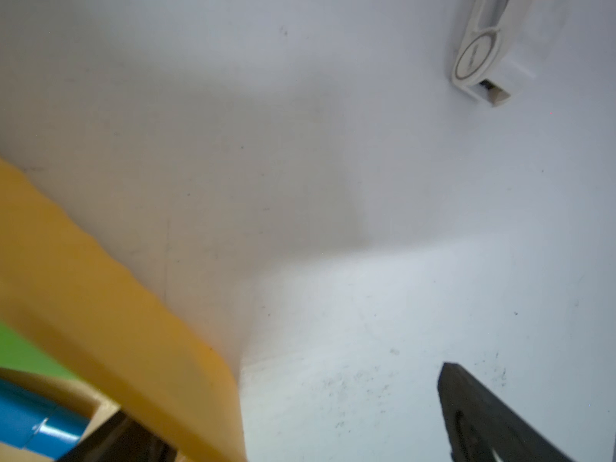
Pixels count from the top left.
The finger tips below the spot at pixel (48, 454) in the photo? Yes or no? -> No.
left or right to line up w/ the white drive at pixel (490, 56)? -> Hmm, right.
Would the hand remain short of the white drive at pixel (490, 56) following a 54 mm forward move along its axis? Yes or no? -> Yes.
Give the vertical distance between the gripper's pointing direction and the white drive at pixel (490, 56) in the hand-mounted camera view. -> Jog 102 mm up.
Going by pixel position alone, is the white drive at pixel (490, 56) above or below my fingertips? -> The white drive at pixel (490, 56) appears above the fingertips in the image.
